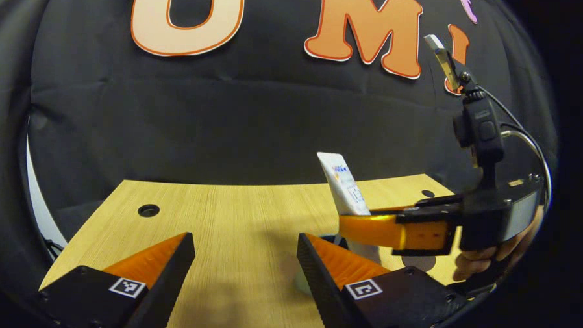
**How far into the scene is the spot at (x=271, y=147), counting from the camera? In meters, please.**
That's 0.515 m.

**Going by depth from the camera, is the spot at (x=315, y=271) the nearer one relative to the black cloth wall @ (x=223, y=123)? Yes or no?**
Yes.

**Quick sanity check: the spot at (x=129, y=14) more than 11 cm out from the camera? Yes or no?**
Yes.

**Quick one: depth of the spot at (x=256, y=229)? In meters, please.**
Estimated at 0.398 m.

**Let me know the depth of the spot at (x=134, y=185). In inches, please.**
It's 17.7 in away.

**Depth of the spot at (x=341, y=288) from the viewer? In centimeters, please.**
Maybe 8.6 cm.

